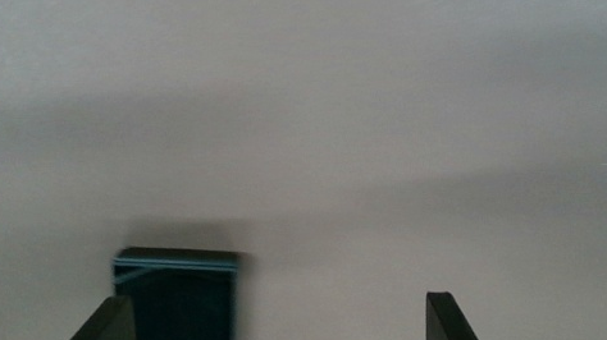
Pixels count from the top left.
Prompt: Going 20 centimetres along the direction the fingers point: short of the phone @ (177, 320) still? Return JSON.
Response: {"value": false}

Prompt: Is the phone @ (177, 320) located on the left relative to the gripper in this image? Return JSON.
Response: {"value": true}

